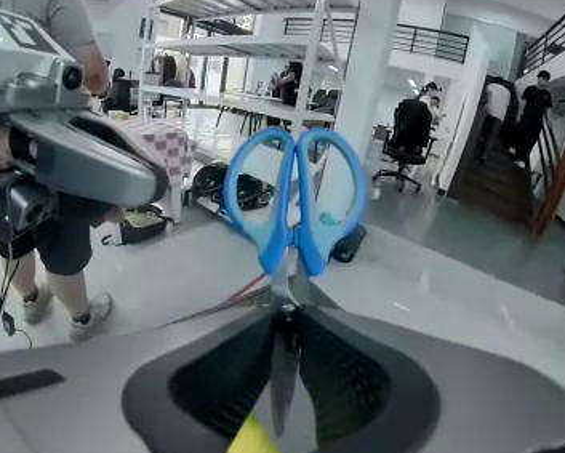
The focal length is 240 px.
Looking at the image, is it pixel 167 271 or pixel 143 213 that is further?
pixel 143 213

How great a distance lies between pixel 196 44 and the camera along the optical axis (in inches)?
58.12

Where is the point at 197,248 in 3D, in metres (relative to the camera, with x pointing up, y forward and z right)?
(-0.172, 1.741, -0.620)

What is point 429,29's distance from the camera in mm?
4391

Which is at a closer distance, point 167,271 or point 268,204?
point 167,271

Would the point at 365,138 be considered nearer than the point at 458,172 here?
Yes

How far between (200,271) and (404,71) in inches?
283.85

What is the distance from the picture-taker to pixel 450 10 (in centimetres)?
406.3

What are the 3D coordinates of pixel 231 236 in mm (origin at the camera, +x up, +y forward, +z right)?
(-81, 1927, -410)

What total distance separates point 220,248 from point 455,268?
1756mm

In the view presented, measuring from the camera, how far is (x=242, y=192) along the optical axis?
1.885 metres

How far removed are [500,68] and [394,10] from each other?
252.23 inches

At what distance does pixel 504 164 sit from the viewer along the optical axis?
112.57 inches

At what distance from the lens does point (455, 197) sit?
2.808m

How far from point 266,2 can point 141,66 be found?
4.626 ft

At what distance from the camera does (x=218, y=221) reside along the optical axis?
2.061 meters

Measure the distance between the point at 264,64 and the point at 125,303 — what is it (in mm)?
7756

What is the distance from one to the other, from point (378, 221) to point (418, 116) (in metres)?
1.665

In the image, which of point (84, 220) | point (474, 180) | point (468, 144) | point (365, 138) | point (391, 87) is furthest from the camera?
point (391, 87)

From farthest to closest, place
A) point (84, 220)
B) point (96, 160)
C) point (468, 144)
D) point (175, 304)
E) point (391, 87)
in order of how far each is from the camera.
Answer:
point (391, 87) → point (468, 144) → point (175, 304) → point (84, 220) → point (96, 160)

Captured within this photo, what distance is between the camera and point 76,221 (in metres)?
0.151

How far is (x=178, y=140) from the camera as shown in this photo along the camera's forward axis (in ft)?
5.014

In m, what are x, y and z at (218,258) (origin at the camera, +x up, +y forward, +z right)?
(-0.232, 1.707, -0.454)
